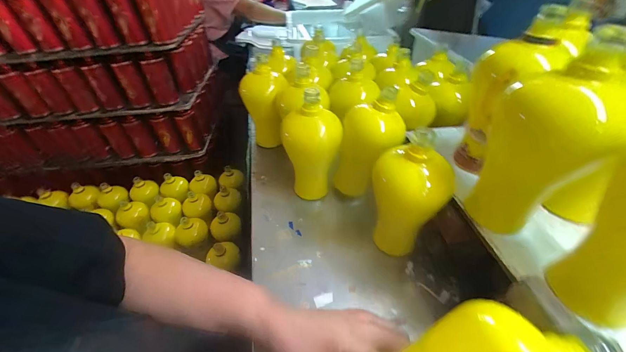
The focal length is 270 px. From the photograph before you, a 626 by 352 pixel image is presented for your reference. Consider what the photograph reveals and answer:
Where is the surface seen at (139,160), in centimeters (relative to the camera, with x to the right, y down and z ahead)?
(-75.5, -6.7, 116.2)

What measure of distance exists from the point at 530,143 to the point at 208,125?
1.26 meters

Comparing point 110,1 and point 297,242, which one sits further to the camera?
point 110,1

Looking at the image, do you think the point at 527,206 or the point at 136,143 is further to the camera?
the point at 136,143

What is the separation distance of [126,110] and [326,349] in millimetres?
1127

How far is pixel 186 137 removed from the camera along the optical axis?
1.22 m

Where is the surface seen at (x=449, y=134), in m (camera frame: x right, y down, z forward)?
(0.260, -0.079, 0.509)

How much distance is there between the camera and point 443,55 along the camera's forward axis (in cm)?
60.9

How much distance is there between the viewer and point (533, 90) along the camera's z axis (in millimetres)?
248

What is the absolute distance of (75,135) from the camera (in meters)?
1.05

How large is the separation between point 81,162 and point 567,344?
4.912ft

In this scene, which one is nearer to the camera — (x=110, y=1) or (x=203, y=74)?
(x=110, y=1)

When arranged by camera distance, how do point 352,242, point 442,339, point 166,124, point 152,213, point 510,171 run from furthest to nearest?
1. point 166,124
2. point 152,213
3. point 352,242
4. point 510,171
5. point 442,339

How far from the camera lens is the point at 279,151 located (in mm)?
684

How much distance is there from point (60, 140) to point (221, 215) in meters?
0.73

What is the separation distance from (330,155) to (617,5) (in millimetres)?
552

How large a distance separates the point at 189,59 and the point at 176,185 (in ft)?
1.85

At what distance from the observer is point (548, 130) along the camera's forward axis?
9.95 inches

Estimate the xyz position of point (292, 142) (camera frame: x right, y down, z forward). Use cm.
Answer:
(-3.5, -5.8, 46.4)

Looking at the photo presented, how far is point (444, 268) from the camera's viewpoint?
408mm

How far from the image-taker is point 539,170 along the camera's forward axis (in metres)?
0.27

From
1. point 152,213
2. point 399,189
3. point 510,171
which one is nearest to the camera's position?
point 510,171

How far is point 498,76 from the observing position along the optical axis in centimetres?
32.0
